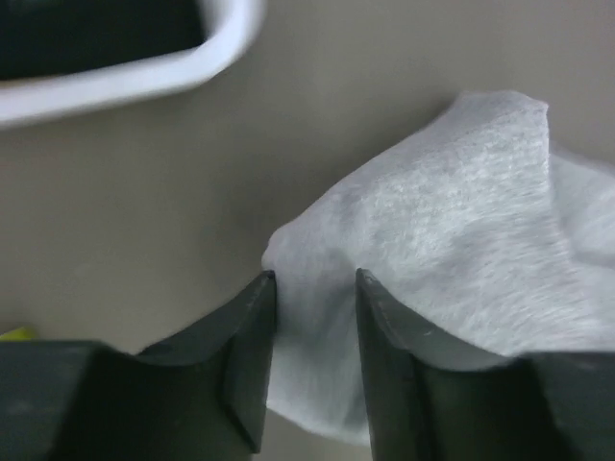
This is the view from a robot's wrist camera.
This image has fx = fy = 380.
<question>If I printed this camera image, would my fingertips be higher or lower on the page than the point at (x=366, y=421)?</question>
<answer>higher</answer>
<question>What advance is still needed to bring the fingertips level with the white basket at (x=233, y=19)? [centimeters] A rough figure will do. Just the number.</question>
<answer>9</answer>
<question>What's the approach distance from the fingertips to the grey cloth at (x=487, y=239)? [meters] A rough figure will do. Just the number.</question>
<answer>0.05</answer>
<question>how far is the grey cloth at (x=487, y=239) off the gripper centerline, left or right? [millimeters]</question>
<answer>right: 95</answer>
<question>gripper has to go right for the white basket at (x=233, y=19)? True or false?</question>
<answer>false</answer>
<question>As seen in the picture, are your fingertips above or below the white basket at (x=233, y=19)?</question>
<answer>below</answer>
